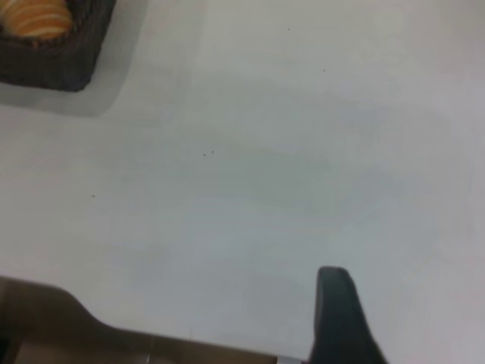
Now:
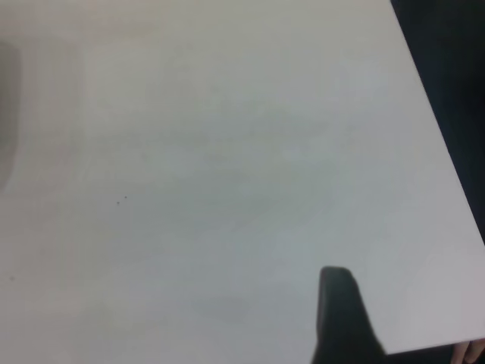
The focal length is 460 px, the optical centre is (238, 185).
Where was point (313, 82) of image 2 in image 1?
[428, 87]
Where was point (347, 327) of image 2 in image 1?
on the gripper
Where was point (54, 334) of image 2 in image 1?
[116, 259]
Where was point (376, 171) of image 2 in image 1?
[469, 196]
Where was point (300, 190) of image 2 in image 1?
[384, 193]
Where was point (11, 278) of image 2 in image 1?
[91, 197]
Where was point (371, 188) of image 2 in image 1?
[459, 212]
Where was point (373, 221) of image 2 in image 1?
[452, 246]
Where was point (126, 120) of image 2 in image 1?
[230, 78]
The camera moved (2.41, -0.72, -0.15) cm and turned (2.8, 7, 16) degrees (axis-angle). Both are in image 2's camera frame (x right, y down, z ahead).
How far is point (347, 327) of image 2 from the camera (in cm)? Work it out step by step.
In image 1: it moves with the camera, so can't triangulate
Depth by eye: about 9.4 cm
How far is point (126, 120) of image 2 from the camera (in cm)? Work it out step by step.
In image 1: (230, 78)
Lens distortion: small
Corrected for the turn = (230, 78) rotated by (-2.8, -7, -16) degrees = (148, 114)
Parallax in x = 148 - 126 = 22 px
Pixels from centre = 148 - 238 = -90 px
Depth = (focal length * move right - pixels from centre * move ahead) / parallax = (460 * 2.41 - (-90) * (-0.15)) / 22 = (1108.6 - 13.5) / 22 = 1095.1 / 22 = 49.8 cm
